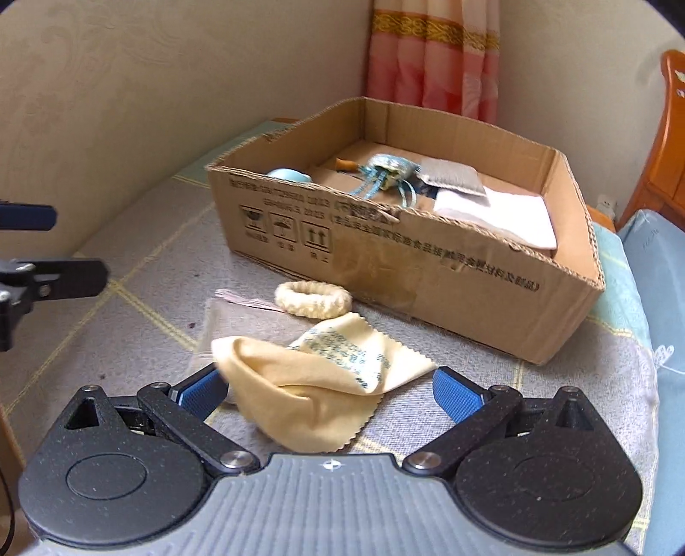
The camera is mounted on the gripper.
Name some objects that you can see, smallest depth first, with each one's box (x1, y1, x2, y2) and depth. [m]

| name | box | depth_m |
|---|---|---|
| yellow cleaning cloth | [211, 313, 436, 453] | 0.147 |
| cardboard box | [207, 98, 605, 364] | 0.181 |
| cream scrunchie | [274, 281, 352, 319] | 0.184 |
| light blue round object | [267, 168, 312, 183] | 0.218 |
| orange cylindrical object | [335, 158, 359, 172] | 0.299 |

